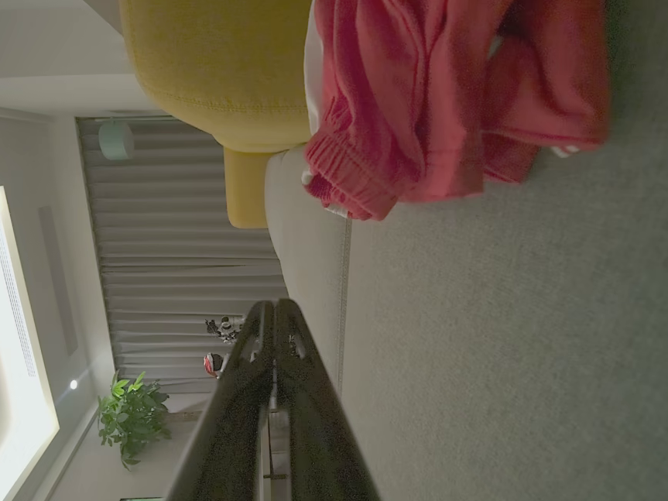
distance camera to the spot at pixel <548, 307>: 16.3 cm.
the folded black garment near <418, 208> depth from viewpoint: Not visible.
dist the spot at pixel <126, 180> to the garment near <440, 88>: 405.9 cm.
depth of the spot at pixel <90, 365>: 381.4 cm.
